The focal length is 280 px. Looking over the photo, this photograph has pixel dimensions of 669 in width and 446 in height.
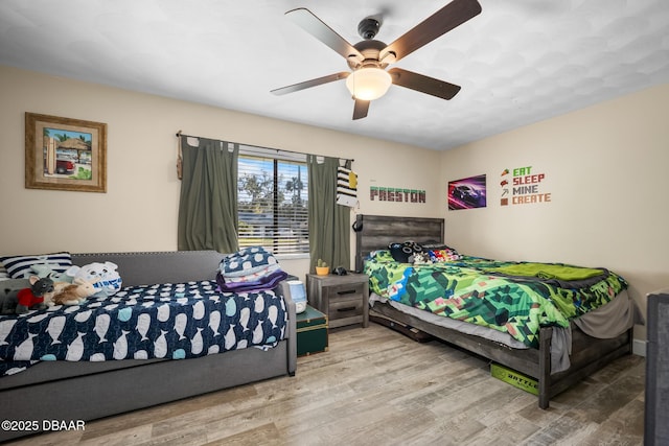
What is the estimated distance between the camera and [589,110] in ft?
9.86

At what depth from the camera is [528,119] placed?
133 inches

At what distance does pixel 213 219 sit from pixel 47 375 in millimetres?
1676

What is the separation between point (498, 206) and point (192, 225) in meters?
3.78

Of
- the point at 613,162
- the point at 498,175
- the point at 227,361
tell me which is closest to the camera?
the point at 227,361

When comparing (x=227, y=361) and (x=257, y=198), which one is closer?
(x=227, y=361)

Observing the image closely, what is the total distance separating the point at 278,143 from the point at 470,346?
287 centimetres

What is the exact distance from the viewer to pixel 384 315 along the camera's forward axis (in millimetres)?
3383

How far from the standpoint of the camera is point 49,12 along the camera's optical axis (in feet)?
5.67

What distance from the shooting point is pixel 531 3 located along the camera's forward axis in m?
1.64

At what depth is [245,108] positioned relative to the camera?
3.09 meters

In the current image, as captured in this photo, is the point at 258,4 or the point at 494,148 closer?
the point at 258,4

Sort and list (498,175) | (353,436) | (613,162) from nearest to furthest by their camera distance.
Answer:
1. (353,436)
2. (613,162)
3. (498,175)

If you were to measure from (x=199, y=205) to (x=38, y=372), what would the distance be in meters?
1.70

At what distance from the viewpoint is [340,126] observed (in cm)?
365

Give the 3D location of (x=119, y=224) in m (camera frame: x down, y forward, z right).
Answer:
(0.01, 2.66, -2.01)

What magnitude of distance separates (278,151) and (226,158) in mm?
609

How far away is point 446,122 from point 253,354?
3.25 m

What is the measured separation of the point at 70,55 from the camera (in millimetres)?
2162

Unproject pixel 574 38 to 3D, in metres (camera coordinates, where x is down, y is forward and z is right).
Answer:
(-1.25, 1.92, 1.62)

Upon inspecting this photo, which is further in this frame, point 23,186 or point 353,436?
point 23,186

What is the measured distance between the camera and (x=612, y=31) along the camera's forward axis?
1857 millimetres

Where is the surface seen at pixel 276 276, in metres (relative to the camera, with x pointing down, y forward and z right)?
(0.45, 2.41, -0.49)
